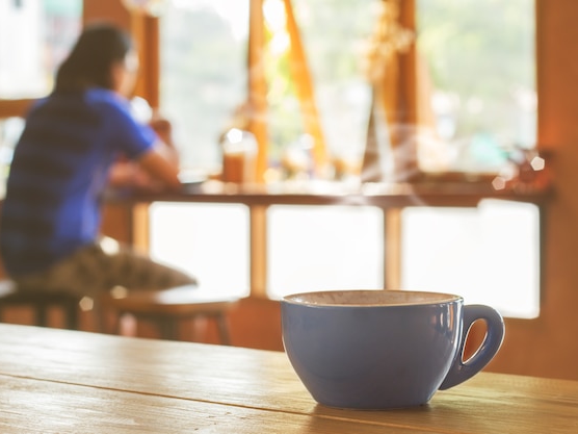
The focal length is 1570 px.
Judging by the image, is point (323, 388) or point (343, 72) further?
point (343, 72)

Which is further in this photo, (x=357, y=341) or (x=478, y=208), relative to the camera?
(x=478, y=208)

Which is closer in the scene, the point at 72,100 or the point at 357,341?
the point at 357,341

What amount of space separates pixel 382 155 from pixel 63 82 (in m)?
1.52

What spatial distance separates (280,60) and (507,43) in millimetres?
1217

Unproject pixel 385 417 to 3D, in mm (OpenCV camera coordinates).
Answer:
(66, 137, 1074)

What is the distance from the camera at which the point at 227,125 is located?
6.63m

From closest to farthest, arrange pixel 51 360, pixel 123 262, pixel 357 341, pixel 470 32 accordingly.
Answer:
pixel 357 341
pixel 51 360
pixel 123 262
pixel 470 32

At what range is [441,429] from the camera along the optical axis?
3.34 feet

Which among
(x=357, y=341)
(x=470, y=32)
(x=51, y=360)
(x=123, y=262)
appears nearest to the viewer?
(x=357, y=341)

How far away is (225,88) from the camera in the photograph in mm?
6756

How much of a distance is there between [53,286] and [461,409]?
362 cm

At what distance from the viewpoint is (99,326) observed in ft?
16.1

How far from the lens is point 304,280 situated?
20.9 feet

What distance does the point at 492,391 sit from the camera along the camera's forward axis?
1.21 m

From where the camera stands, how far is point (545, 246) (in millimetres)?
5286

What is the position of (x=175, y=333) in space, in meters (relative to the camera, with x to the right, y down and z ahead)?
(-0.32, 0.32, 4.38)

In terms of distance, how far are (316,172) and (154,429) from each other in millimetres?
5209

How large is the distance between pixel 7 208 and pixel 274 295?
1918 millimetres

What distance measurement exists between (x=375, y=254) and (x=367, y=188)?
18.3 inches

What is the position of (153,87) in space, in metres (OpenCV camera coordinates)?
(-0.61, -0.58, 7.08)

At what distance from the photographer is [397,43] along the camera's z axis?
5873 millimetres

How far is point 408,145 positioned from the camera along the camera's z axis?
5.84 metres
